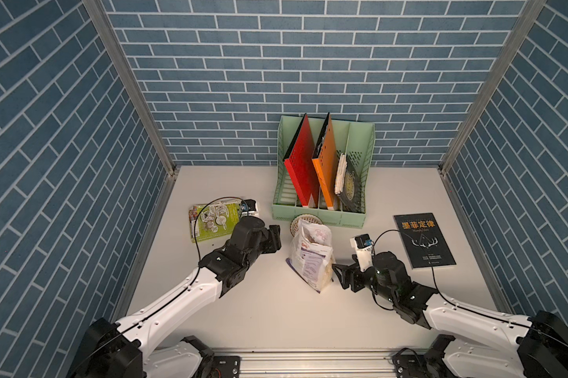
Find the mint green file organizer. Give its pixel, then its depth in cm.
(357, 138), 105.0 cm
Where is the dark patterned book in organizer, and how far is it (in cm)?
(352, 196), 101.6 cm
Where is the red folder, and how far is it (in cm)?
(301, 165), 87.6 cm
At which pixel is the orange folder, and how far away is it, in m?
(326, 165), 0.935 m
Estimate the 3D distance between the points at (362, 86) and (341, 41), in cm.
17.4
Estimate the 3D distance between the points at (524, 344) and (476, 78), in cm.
84.6
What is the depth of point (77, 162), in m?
0.73
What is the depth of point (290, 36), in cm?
85.6
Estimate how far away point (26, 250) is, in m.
0.59
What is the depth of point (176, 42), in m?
0.87
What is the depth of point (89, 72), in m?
0.79
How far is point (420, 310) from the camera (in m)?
0.60
